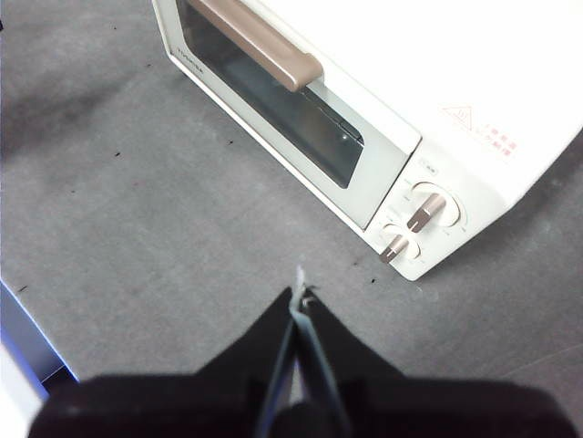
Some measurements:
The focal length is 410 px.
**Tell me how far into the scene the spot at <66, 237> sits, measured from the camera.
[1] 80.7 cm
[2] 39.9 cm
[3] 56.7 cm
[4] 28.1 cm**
2

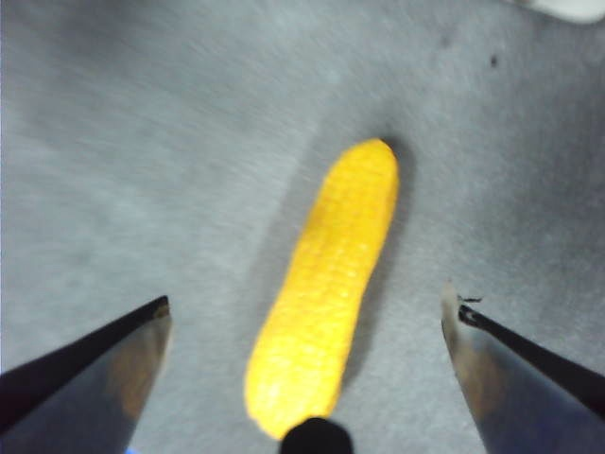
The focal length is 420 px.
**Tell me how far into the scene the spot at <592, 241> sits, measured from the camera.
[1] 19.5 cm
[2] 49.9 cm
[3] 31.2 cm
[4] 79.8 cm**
1

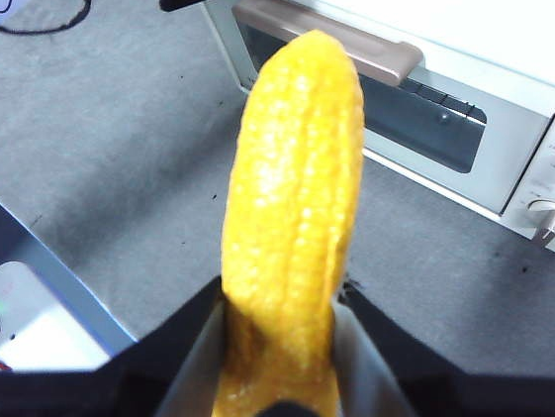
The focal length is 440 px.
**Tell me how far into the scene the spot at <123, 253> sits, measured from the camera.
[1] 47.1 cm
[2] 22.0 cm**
1

